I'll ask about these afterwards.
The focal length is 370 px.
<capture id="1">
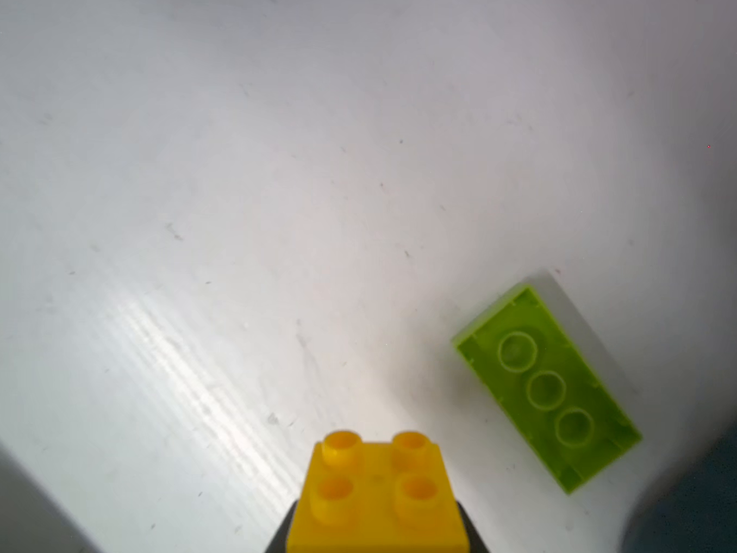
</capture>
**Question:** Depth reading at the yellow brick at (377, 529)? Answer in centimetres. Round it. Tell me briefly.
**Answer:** Its depth is about 7cm.

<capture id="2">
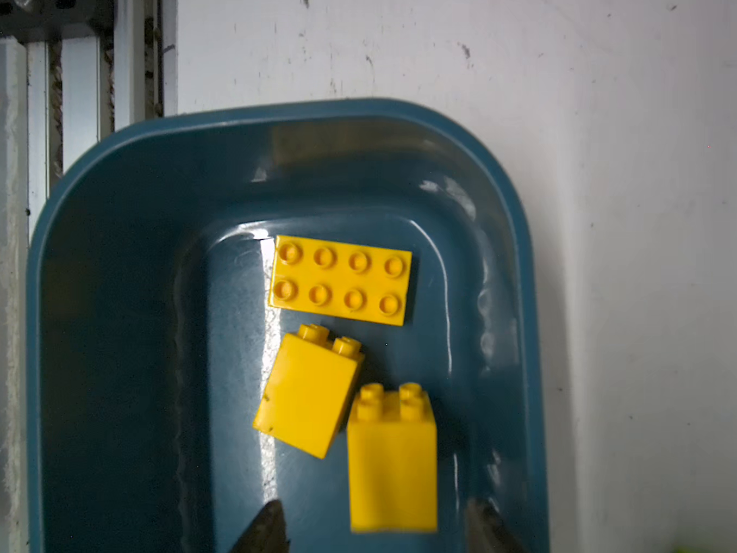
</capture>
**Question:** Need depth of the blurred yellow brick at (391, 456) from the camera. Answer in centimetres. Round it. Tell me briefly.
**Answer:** 13cm or so.

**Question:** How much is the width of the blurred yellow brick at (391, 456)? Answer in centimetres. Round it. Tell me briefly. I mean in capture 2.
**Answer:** Around 3cm across.

